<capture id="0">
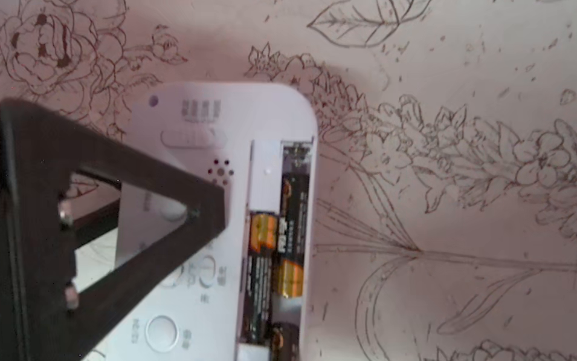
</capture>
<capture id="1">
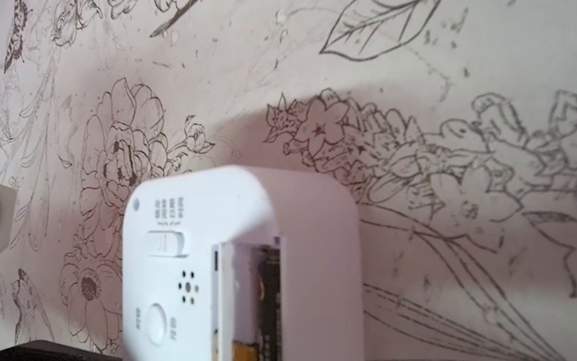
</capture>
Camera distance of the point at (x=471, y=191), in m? 0.120
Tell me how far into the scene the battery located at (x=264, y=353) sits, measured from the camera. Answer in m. 0.103
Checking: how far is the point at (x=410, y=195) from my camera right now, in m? 0.130
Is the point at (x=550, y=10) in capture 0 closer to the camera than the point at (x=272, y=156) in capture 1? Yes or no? no
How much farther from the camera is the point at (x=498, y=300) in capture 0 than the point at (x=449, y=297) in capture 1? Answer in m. 0.065
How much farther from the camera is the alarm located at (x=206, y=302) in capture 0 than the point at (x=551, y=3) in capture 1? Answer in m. 0.032
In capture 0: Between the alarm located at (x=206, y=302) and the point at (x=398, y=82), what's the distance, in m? 0.128
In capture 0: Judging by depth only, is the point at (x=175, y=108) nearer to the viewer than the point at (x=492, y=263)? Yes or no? yes
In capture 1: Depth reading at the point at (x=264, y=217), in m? 0.103
